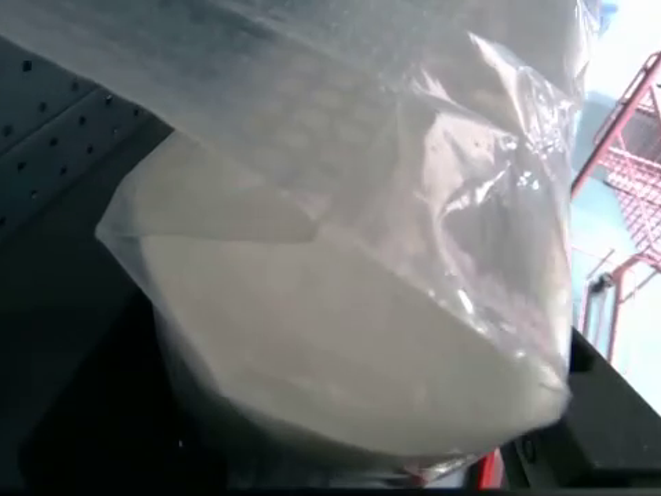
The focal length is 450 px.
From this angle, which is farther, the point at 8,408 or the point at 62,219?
the point at 62,219

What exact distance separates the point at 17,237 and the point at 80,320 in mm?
69

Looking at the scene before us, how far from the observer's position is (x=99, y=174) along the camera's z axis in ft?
0.99

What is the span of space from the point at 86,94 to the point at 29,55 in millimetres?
45

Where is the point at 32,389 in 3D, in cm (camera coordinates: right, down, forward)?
(-15.0, 7.1, 21.5)

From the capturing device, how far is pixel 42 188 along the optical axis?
26.7 cm

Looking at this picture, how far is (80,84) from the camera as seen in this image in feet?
0.87

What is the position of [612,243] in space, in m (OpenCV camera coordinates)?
(1.029, -0.016, 1.751)

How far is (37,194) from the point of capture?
0.873 ft

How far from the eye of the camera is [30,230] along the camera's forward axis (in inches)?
10.32

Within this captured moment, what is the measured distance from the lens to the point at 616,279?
1.58 m

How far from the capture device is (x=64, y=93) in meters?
0.26

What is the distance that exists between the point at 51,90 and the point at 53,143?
0.03 meters

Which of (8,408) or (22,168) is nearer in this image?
(8,408)

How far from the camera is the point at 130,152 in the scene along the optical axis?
0.32m

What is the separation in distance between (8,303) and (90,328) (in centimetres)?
4.6

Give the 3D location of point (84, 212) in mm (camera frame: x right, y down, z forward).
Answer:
(-159, -22, 281)

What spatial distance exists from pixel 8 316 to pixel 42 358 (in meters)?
0.03

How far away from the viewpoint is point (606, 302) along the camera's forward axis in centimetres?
157.1

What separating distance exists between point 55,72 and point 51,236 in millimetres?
96
